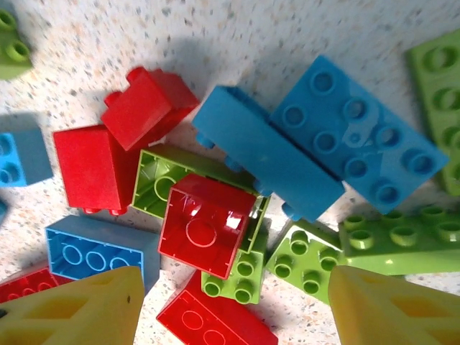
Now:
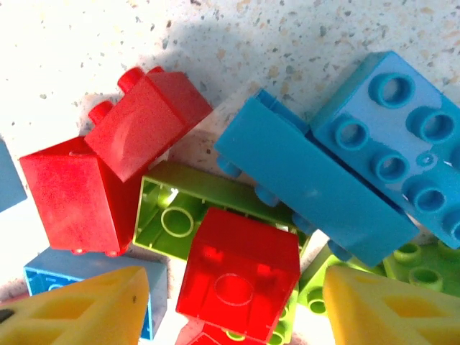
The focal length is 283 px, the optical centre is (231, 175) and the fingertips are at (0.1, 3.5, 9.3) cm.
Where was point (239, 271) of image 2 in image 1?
[205, 216]
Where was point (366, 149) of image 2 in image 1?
[307, 128]
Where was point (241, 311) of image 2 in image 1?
[207, 252]
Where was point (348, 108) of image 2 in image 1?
[291, 96]
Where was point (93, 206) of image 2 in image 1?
[102, 171]
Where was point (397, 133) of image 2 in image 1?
[329, 115]
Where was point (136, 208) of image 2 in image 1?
[135, 175]
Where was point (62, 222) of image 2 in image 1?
[79, 185]
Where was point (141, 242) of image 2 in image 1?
[138, 206]
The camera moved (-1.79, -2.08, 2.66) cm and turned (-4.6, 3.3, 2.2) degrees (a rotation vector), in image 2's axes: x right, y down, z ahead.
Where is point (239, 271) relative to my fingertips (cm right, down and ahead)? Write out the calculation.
In image 1: (205, 216)
Lens distortion: small
Without the rotation = (205, 216) rotated by (4.6, -3.3, -2.2) degrees = (190, 194)
Disparity in y = 194 − 271 = -77 px
Pixels from centre = 194 − 175 = 19 px
Depth = (focal length × move down − pixels from centre × move ahead) ÷ disparity = (283 × (-2.08) − 19 × 2.66) ÷ (-77) = (-588.64 − 50.54) ÷ (-77) = -639.18 ÷ (-77) = 8.3 cm
Right of the camera = (x − centre x) × depth ÷ focal length = (239 − 231) × 8.3 ÷ 283 = 0.2 cm
Down from the camera = (y − centre y) × depth ÷ focal length = (271 − 175) × 8.3 ÷ 283 = 2.8 cm
From the fingertips = (right, down, depth) − fingertips = (0.2, 2.8, 8.3) − (0.1, 3.5, 9.3) = (0.1, -0.7, -1.0) cm
Between the fingers? yes
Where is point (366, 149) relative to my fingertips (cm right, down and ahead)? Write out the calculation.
In image 1: (307, 128)
Lens distortion: small
Without the rotation = (307, 128) rotated by (4.6, -3.3, -2.2) degrees = (289, 102)
Disparity in x = 289 − 366 = -77 px
Pixels from centre = 289 − 231 = 58 px
Depth = (focal length × move right − pixels from centre × move ahead) ÷ disparity = (283 × (-1.79) − 58 × 2.66) ÷ (-77) = (-506.57 − 154.28) ÷ (-77) = -660.85 ÷ (-77) = 8.6 cm
Right of the camera = (x − centre x) × depth ÷ focal length = (366 − 231) × 8.6 ÷ 283 = 4.1 cm
Down from the camera = (y − centre y) × depth ÷ focal length = (149 − 175) × 8.6 ÷ 283 = -0.8 cm
From the fingertips = (right, down, depth) − fingertips = (4.1, -0.8, 8.6) − (0.1, 3.5, 9.3) = (4.0, -4.3, -0.7) cm
Between the fingers? no
